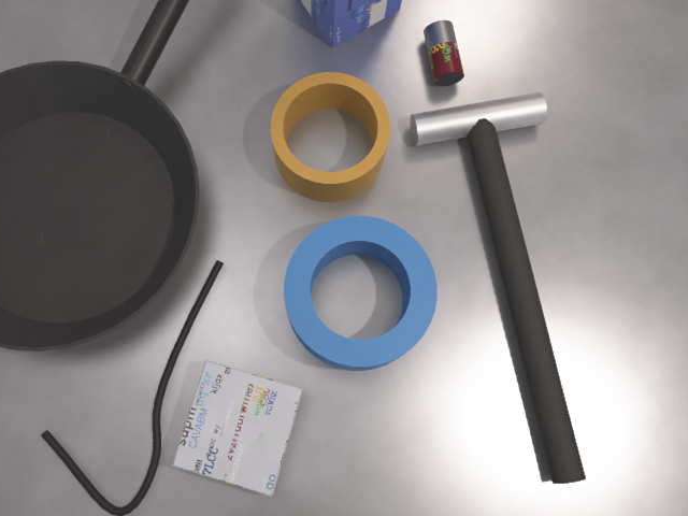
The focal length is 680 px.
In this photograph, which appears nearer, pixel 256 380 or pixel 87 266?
pixel 256 380

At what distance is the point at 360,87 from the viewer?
555 millimetres

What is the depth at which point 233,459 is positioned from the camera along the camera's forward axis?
0.50 m

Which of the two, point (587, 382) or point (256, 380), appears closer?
point (256, 380)

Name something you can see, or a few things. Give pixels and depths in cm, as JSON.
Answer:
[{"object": "pan", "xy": [51, 200], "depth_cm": 56.8}]

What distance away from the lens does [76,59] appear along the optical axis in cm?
60.3

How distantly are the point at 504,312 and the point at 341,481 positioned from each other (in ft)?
0.62

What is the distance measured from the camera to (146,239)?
564 millimetres

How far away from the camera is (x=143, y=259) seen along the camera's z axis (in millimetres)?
560

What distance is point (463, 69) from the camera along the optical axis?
615 mm

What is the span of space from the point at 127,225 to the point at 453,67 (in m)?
0.31

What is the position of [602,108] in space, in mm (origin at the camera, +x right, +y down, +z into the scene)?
(225, -131, 611)

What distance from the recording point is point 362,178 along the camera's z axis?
1.798ft

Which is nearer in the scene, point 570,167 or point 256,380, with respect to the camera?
point 256,380

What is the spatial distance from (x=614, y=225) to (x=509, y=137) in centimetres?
11.5

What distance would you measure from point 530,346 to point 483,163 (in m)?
0.15

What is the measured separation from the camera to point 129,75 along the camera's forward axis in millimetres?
553

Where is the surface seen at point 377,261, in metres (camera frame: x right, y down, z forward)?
(0.028, 0.003, 0.572)
